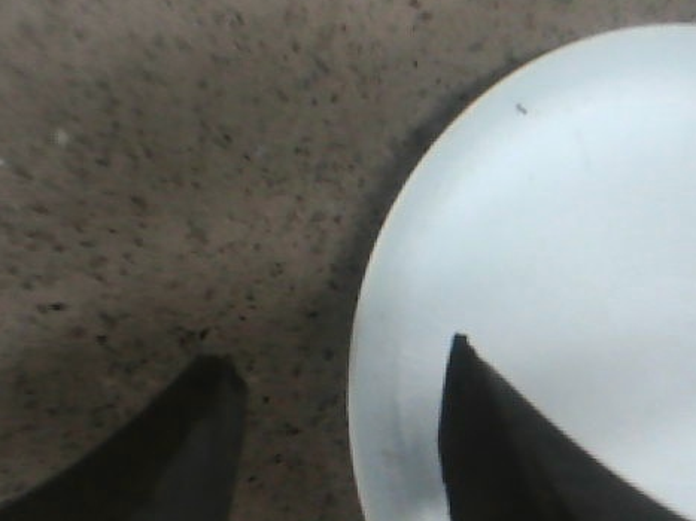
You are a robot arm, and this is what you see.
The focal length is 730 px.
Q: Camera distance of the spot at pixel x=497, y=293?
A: 18.4 cm.
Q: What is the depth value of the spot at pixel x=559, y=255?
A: Roughly 18.9 cm from the viewpoint.
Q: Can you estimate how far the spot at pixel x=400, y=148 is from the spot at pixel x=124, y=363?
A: Around 8.5 cm, point to point.
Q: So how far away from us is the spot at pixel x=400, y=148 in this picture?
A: Depth: 18.7 cm.
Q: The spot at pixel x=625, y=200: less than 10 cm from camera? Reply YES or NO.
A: NO.
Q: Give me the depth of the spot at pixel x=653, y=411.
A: It's roughly 18.9 cm from the lens.
